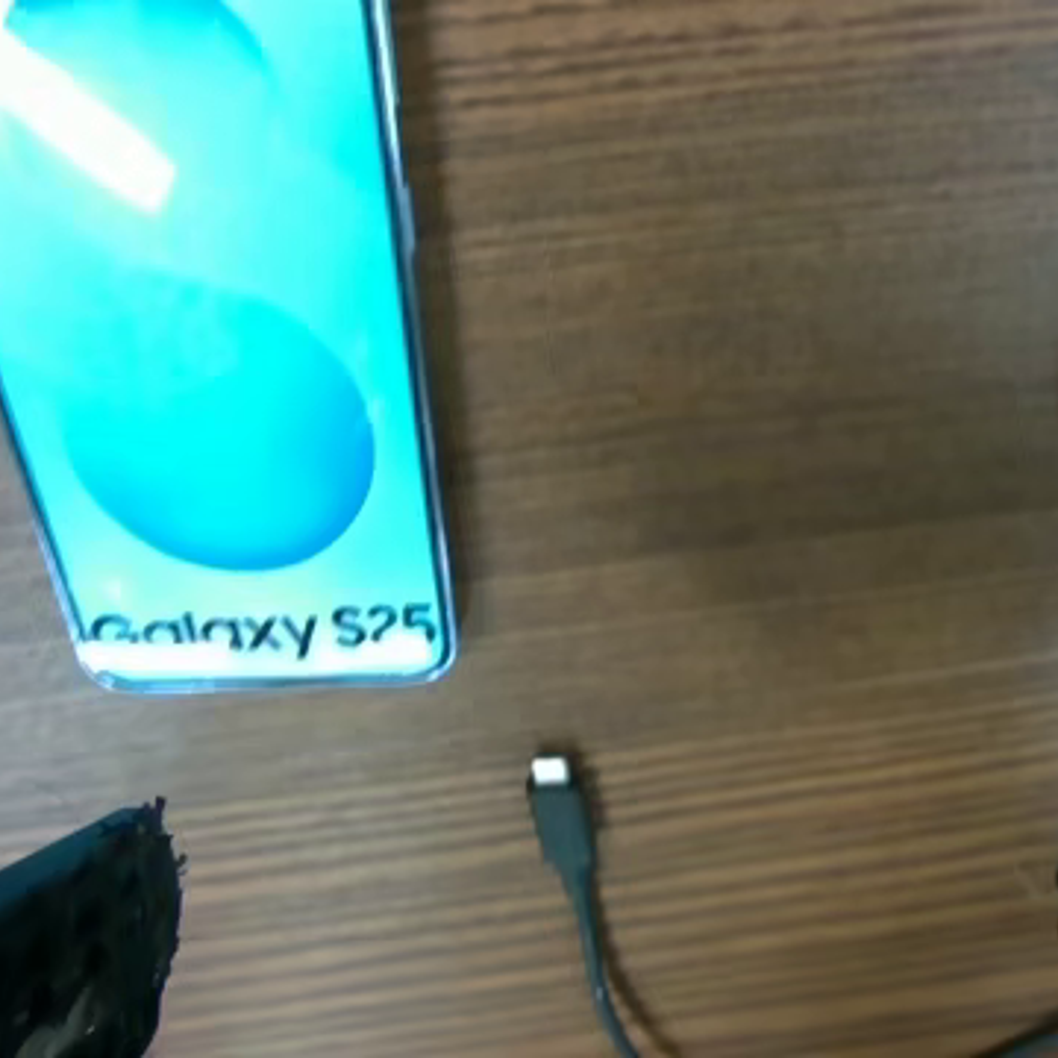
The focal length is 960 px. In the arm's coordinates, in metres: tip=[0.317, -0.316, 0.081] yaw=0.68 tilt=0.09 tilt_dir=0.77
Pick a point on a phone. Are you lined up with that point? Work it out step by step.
Phone: pixel (157, 151)
Going straight down, the gripper lands at: (592, 500)
Gap right in the image ≈ -0.063 m
Gap up in the image ≈ 0.062 m
Image right, in the arm's axes = (cos(yaw), sin(yaw)) = (cos(0.68), sin(0.68)) = (0.778, 0.629)
Image up, in the arm's axes = (-sin(yaw), cos(yaw)) = (-0.629, 0.778)
Move = gap right × image right + gap up × image up = -0.063 × (0.778, 0.629) + 0.062 × (-0.629, 0.778) = (-0.088, 0.009) m
Goal = tip + move = (0.317, -0.316) + (-0.088, 0.009) = (0.229, -0.307) m
Length of the move = √((-0.088)² + 0.009²) = 0.088 m
Lined up (within 0.02 m)? 0.088 ≥ 0.02, so no
